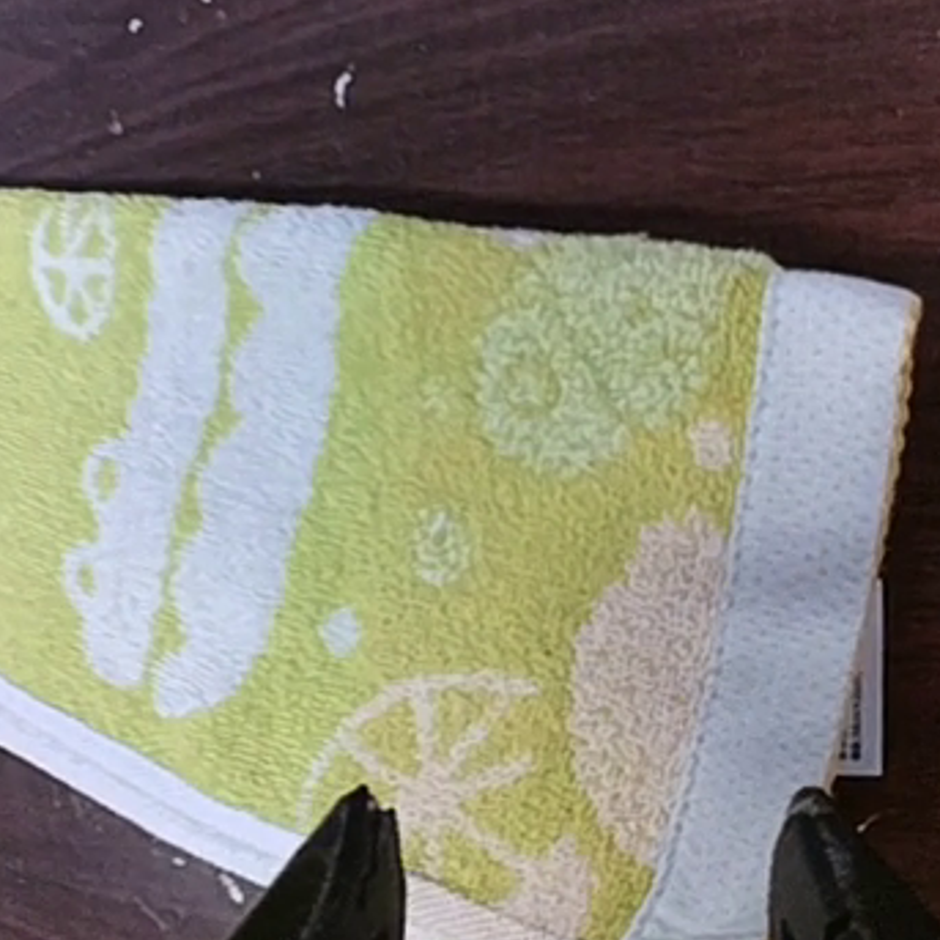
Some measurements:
I want to know the distance between the gripper fingertips and the towel at pixel (253, 511). In inches, please. Leave out the unit.
Answer: 3.4
How far is the fingertip position from the small white tag at pixel (861, 755)? In inches, please. Leave out the unit.
Answer: 2.1
